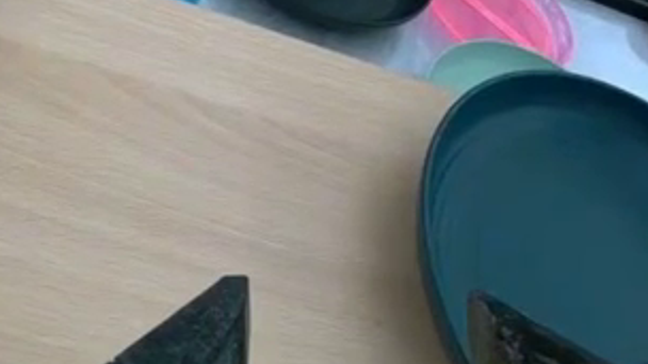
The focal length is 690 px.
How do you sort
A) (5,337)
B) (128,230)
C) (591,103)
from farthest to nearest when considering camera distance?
(591,103)
(128,230)
(5,337)

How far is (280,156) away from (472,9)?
1.286ft

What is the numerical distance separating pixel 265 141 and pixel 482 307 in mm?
172

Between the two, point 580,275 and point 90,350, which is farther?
point 580,275

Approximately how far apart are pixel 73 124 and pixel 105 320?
71 millimetres

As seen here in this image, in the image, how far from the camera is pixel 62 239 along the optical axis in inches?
8.17

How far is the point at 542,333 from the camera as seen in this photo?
0.084 meters

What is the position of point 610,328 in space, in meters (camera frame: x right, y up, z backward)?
(0.107, -0.055, -0.265)

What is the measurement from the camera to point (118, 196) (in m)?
0.223

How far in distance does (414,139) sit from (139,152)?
0.117 meters

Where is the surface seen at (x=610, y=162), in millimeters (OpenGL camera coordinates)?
(125, 8, -309)

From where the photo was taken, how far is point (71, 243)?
0.683 feet

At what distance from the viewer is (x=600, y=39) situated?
669 mm

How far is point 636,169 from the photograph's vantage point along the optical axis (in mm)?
310

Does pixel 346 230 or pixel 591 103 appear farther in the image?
pixel 591 103

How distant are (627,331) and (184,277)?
16.9 cm

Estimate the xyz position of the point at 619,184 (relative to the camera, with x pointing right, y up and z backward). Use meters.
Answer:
(0.128, -0.001, -0.307)

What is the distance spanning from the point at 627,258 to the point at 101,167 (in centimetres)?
21.2

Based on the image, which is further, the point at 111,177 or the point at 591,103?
the point at 591,103

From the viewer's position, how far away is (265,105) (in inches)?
10.65

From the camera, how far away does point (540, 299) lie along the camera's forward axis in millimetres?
258

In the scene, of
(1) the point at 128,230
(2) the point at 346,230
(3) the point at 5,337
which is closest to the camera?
(3) the point at 5,337

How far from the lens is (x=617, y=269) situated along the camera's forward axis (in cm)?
28.4
